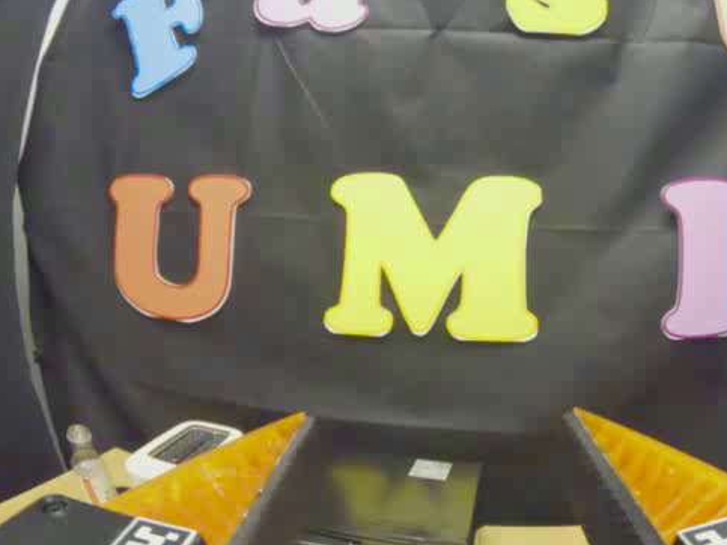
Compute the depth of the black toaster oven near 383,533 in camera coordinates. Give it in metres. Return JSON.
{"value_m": 0.444}
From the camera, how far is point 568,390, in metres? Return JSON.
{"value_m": 0.724}
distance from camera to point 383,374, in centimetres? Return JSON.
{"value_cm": 80.6}
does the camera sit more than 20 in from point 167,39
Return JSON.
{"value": true}
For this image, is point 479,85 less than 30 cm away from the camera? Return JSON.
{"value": false}
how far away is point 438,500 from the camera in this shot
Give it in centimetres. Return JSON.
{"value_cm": 51.4}
